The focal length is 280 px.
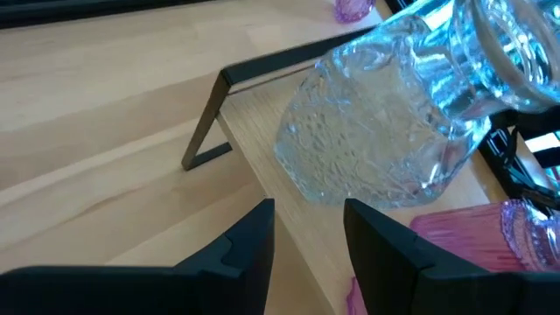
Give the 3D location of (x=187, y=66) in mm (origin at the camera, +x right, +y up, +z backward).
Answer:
(-112, 110, -332)

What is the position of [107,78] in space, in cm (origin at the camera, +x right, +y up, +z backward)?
(-18.1, 8.4, -28.9)

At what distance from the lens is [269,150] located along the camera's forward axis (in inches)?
7.08

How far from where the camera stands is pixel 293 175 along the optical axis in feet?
0.565

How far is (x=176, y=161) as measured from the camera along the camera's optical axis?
296mm

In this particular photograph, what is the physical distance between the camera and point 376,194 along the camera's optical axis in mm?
120

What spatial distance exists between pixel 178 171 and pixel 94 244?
9.7 cm

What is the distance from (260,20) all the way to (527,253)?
1.273 ft

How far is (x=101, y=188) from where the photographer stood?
25.9cm

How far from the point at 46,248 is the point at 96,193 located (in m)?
0.055

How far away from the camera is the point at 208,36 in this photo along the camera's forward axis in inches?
14.04

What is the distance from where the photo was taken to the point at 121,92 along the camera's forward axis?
29.2cm

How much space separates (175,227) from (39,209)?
110mm

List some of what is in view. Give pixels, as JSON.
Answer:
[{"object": "clear vase", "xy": [376, 131]}]

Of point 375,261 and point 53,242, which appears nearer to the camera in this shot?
point 375,261

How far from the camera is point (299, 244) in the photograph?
17.1 centimetres

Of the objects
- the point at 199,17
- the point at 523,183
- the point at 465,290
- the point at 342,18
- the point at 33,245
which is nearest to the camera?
the point at 465,290

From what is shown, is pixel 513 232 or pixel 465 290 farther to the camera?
pixel 513 232
